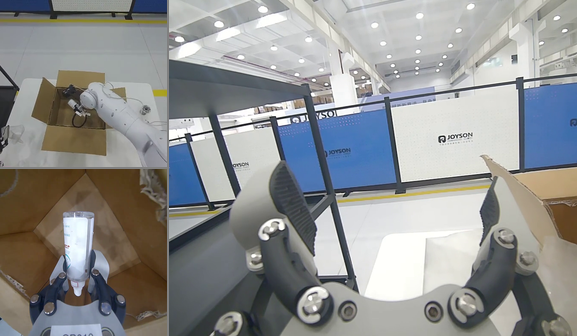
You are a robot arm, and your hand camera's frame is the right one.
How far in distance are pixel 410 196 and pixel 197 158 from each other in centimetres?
302.6

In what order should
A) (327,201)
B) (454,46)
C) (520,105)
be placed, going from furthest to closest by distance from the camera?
(454,46) → (520,105) → (327,201)

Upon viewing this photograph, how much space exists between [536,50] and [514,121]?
309.2cm

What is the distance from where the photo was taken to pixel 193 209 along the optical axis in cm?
336.2

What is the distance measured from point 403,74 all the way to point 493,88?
4.060m

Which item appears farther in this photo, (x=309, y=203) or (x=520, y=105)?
(x=520, y=105)

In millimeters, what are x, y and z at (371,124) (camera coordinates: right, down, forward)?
(-13, -526, 2469)

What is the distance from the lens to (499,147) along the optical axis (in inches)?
88.82

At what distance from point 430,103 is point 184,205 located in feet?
12.918

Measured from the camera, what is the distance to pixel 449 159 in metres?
2.404

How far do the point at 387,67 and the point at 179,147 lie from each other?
16.782ft

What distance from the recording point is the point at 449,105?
2250mm

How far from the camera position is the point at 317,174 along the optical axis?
8.987 feet

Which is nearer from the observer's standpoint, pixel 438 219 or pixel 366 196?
pixel 438 219

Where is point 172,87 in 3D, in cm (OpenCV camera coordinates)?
(-31.4, -12.5, 32.3)

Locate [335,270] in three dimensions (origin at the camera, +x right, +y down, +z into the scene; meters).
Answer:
(-0.255, 0.702, 1.402)

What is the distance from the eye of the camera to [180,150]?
299.2 cm

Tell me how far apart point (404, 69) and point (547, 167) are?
4.804m

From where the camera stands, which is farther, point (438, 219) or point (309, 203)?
point (438, 219)

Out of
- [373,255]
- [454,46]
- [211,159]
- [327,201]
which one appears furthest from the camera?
[454,46]

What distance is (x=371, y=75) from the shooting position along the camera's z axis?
19.056 ft

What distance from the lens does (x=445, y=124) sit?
2.308 meters

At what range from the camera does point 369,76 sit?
5769 mm
